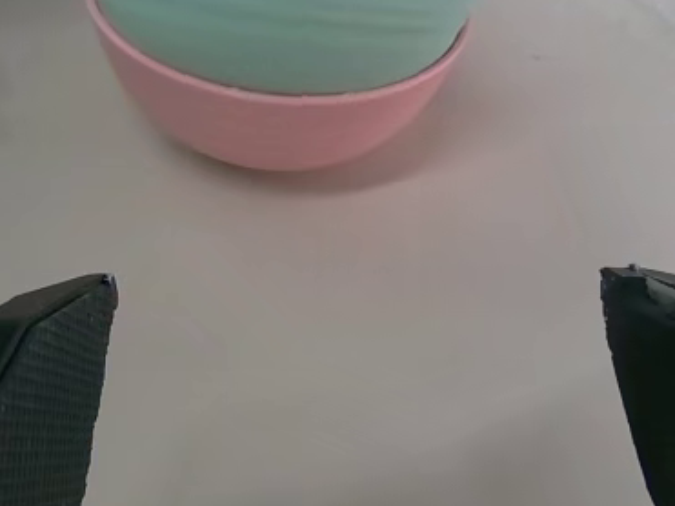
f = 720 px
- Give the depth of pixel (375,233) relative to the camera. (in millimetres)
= 233
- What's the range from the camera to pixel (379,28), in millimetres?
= 194
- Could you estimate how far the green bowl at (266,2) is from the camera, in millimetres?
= 181
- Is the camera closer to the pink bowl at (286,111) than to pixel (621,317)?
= no
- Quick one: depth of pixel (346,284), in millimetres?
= 218
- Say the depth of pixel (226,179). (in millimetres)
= 239
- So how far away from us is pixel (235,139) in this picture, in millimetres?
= 216
